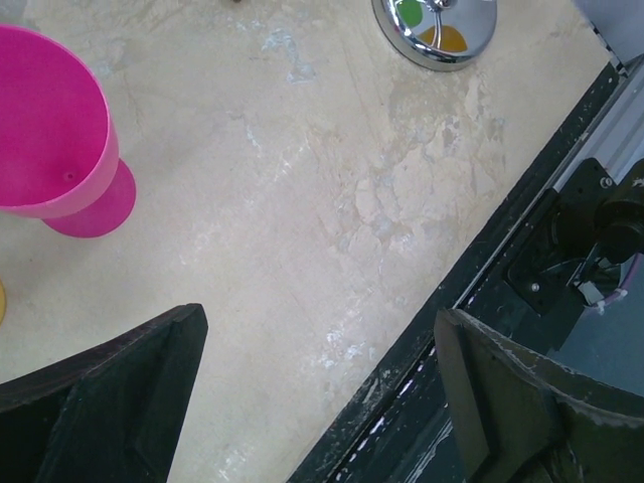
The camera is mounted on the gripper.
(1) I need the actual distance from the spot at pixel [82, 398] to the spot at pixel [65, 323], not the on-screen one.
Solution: Looks like 30.8 centimeters.
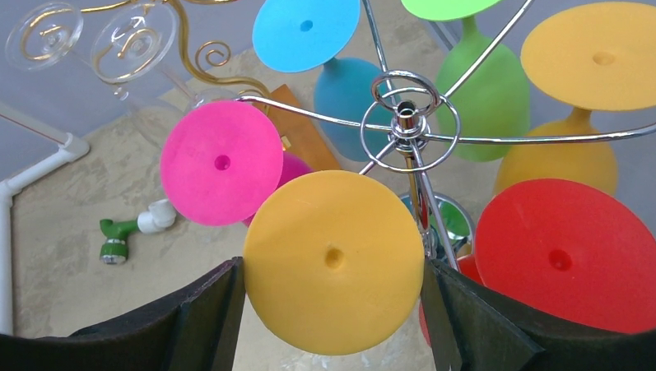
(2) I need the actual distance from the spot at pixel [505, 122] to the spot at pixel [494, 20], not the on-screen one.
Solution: Looks like 31.9 centimeters.
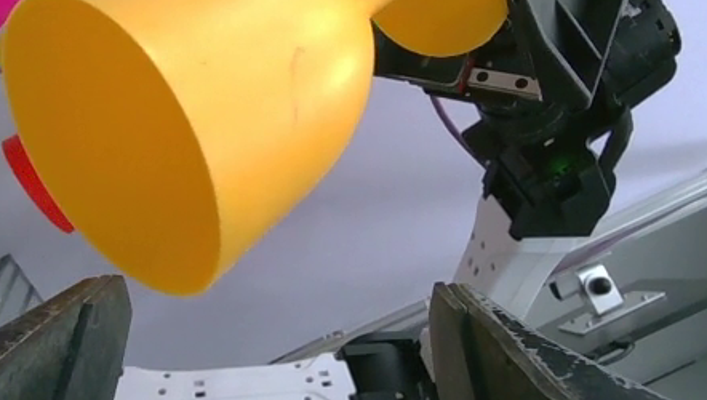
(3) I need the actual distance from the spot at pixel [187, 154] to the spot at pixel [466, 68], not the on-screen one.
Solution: Looks like 23.2 centimeters.
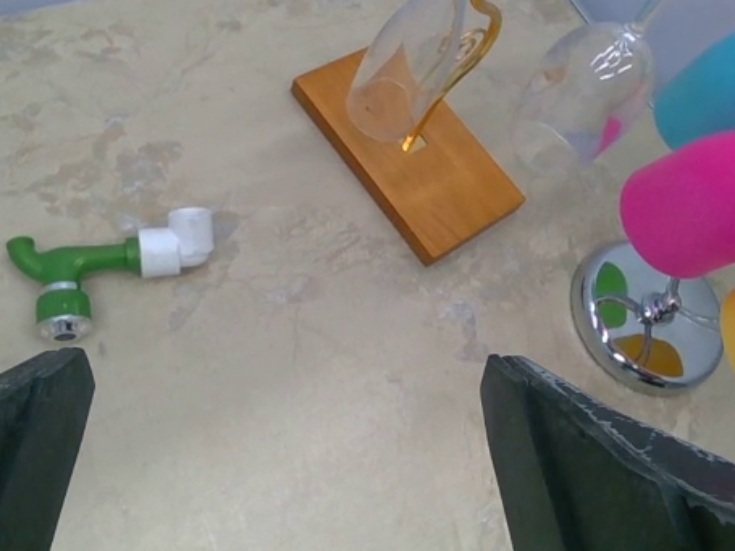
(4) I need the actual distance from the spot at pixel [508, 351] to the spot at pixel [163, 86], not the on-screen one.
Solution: Looks like 38.6 centimeters.
